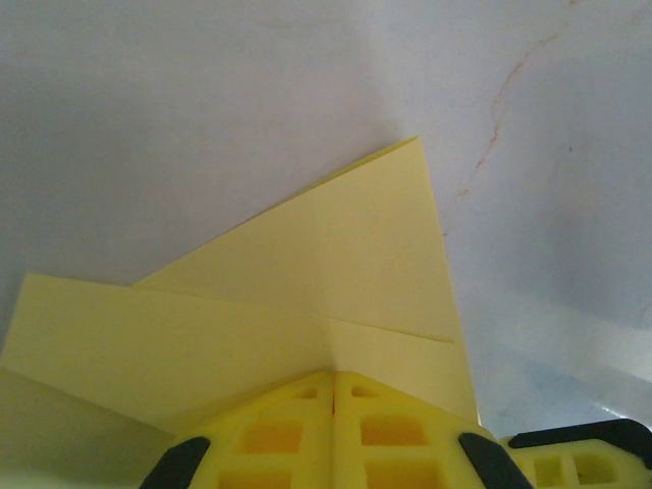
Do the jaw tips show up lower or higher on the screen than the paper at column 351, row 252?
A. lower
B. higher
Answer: A
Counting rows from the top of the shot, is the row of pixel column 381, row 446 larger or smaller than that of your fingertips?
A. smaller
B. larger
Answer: B
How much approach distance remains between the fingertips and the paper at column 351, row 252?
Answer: 11 millimeters.
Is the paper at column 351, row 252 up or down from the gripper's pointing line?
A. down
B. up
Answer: B
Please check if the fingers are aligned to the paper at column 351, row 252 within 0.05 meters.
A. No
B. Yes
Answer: B
